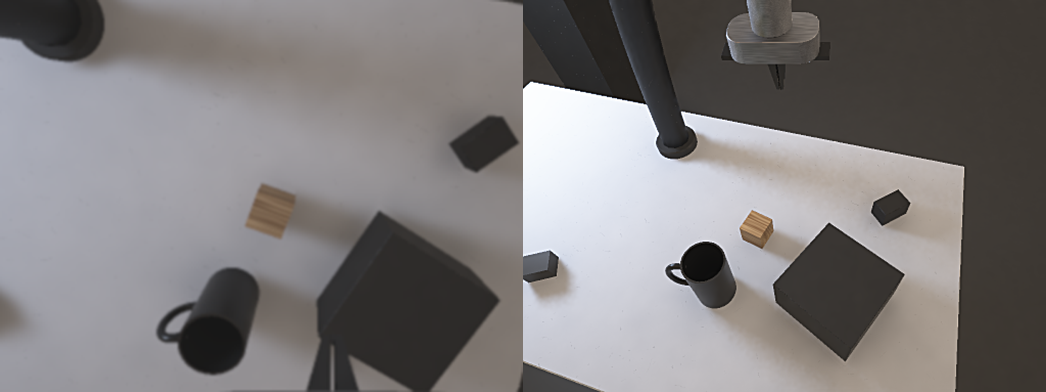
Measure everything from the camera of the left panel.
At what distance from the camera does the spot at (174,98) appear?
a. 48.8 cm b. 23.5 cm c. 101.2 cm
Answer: a
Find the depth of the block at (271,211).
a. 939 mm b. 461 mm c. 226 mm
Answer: b
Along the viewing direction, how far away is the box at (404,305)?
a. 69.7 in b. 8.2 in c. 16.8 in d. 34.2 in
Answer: c
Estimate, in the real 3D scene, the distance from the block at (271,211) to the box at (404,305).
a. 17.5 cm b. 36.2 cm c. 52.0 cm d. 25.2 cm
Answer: a
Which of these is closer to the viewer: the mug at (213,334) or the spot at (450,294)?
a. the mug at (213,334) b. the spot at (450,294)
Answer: b
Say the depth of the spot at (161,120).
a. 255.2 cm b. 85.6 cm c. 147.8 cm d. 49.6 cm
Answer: d
